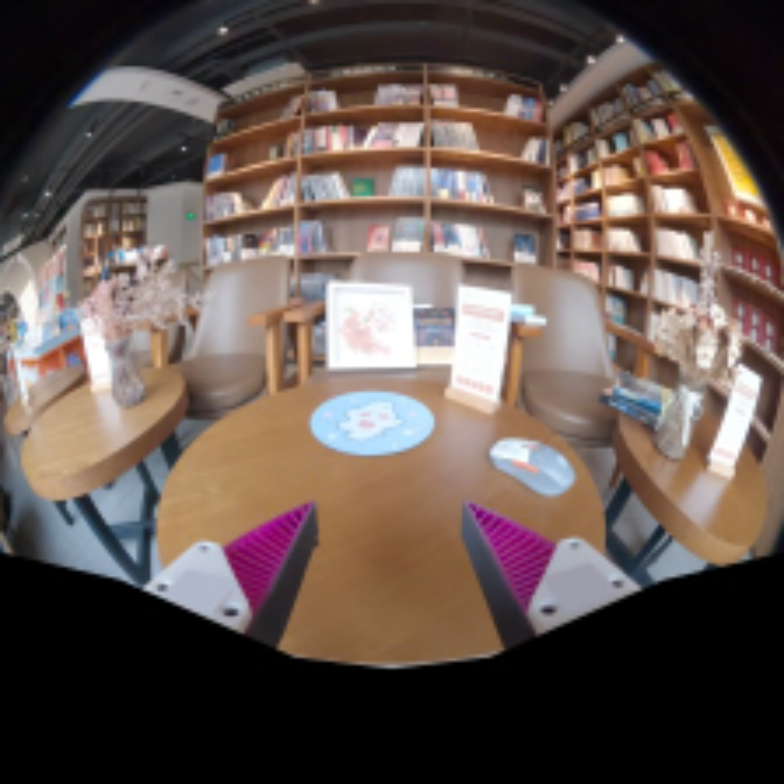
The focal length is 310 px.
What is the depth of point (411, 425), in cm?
49.2
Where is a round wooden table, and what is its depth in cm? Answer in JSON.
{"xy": [386, 491], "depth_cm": 35.1}
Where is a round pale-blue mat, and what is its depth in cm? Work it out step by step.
Pixel: (372, 421)
Edge pixels: (309, 423), (432, 423)
Span in the image = 432 - 309 = 123 px
Physical span ≈ 20.0 cm
Distance from the camera = focal length * physical span / span in the image = 310 * 20.0 / 123 = 50.4 cm
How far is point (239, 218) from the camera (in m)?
1.876
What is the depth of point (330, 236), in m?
2.037
